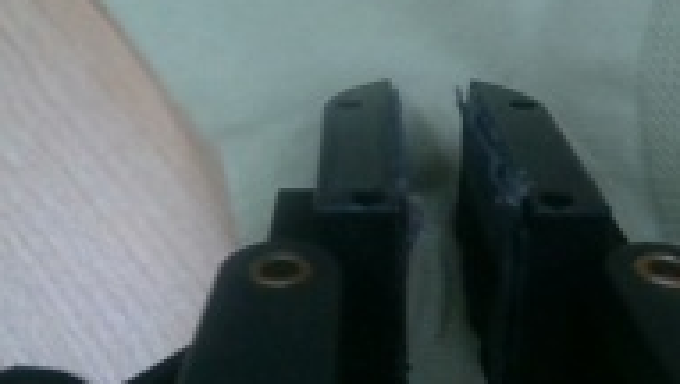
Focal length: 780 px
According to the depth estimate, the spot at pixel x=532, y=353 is 76mm from the camera.
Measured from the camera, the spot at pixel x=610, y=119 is 92mm away.
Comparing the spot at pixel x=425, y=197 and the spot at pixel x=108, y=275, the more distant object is the spot at pixel x=108, y=275.
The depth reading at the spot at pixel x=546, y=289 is 73mm.
